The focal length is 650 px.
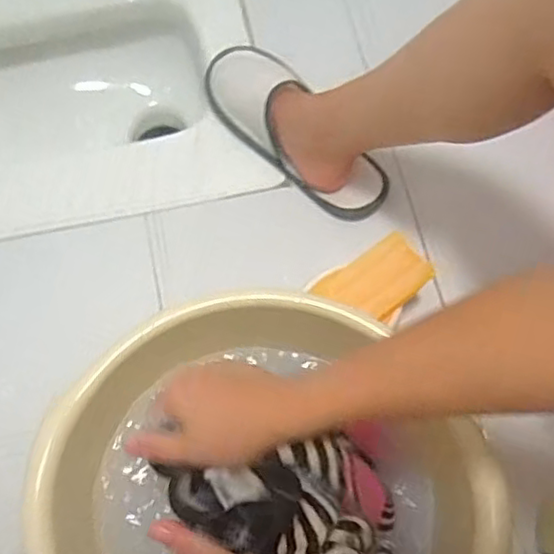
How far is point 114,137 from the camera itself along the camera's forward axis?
1017 millimetres

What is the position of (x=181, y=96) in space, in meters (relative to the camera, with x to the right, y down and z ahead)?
(-0.145, -0.267, 0.992)

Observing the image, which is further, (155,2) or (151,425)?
(155,2)

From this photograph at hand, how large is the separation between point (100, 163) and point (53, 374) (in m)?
0.262

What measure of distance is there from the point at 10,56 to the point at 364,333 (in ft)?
2.236

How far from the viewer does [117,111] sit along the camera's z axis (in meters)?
0.992

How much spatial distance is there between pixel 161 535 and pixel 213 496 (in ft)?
0.124

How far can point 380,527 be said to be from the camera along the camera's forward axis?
22.07 inches

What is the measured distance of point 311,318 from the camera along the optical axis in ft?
1.759

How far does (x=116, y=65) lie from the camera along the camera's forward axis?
3.144ft

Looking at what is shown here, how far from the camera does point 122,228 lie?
2.483 ft

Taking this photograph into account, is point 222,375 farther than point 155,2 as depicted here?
No

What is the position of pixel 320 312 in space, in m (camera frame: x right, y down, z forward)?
(0.035, 0.030, 0.532)

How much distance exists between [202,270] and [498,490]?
39.8cm

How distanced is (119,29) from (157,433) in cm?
70.6

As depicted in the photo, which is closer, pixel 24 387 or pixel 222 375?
pixel 222 375

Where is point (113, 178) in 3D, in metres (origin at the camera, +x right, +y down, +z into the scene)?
(-0.198, -0.116, 0.782)

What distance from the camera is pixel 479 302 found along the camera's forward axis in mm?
346

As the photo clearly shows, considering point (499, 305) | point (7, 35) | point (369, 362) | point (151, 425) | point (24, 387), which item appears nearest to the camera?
point (499, 305)

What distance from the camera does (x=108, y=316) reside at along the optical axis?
2.394ft

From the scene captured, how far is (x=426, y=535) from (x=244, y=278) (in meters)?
0.341

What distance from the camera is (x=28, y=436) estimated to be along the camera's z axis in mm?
670

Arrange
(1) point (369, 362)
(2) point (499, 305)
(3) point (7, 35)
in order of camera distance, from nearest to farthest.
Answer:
(2) point (499, 305) → (1) point (369, 362) → (3) point (7, 35)
